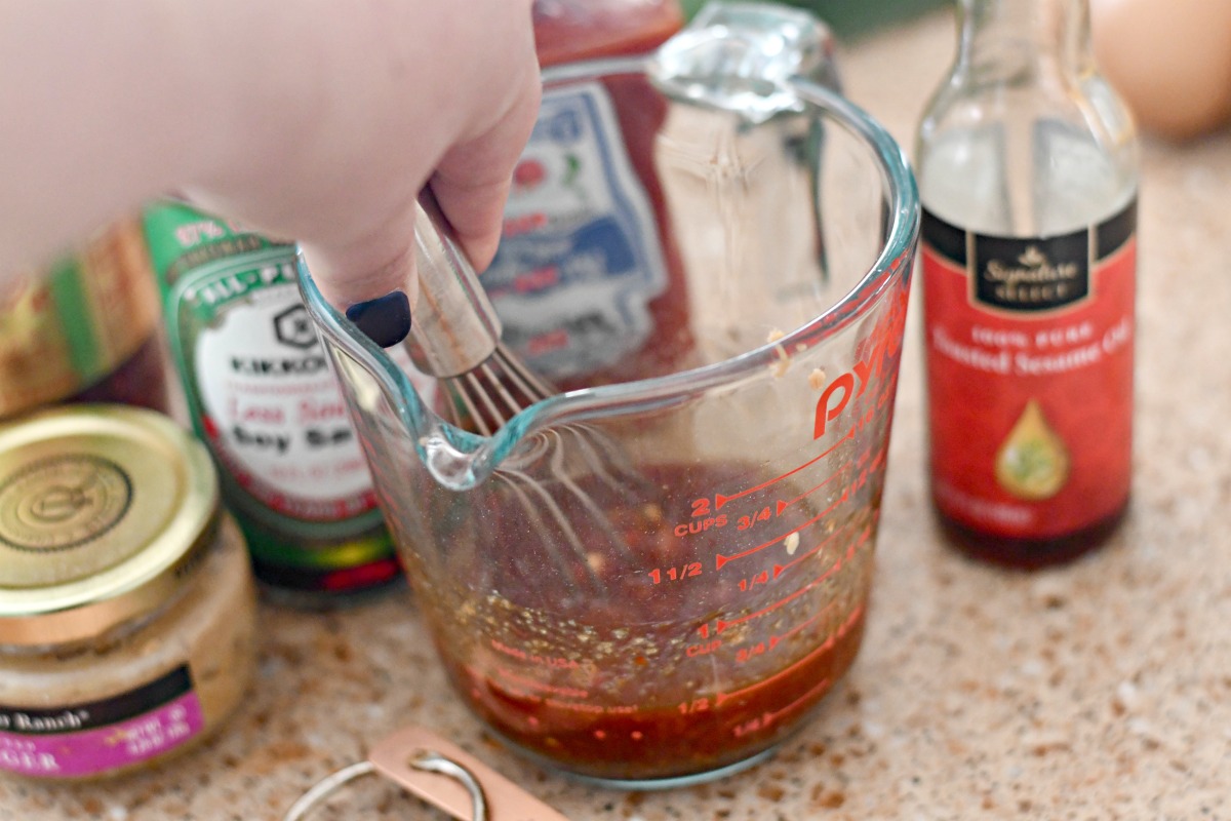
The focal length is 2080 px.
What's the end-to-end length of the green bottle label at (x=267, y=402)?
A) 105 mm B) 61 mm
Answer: A
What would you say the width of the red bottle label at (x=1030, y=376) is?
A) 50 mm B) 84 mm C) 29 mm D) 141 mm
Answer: A
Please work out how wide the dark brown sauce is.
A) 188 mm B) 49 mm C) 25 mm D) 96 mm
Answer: D
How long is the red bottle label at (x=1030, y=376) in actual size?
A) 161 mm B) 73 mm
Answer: B
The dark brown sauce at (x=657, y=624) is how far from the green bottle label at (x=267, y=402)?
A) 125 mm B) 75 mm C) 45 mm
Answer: A
